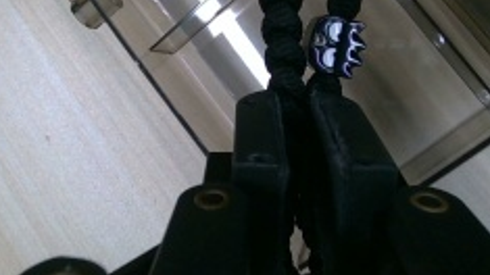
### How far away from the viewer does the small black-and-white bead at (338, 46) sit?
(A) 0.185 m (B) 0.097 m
B

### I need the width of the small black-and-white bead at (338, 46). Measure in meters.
0.011 m

